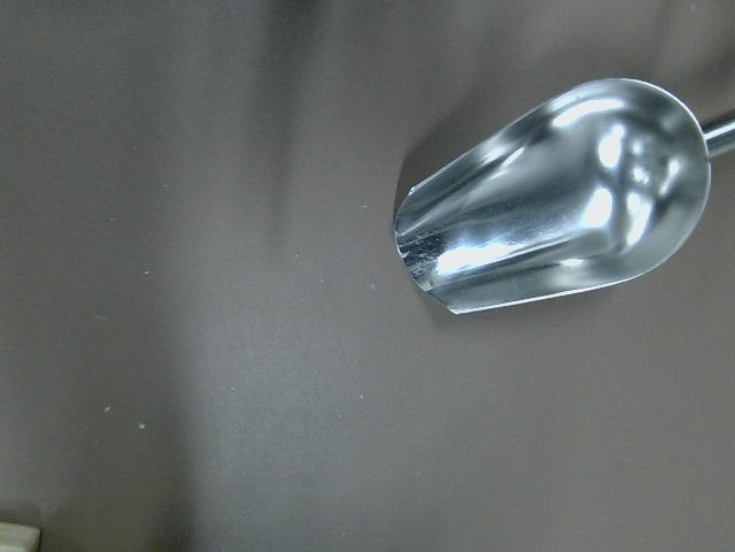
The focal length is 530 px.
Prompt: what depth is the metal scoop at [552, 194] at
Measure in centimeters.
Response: 26.0 centimeters.

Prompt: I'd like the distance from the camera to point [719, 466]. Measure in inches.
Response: 13.4 inches.

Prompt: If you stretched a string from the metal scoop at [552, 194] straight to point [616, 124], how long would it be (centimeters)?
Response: 4.3 centimeters.

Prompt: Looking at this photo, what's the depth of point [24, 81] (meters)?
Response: 0.240 meters.

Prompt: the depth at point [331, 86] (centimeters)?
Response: 26.0 centimeters.

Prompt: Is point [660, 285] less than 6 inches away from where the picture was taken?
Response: No.

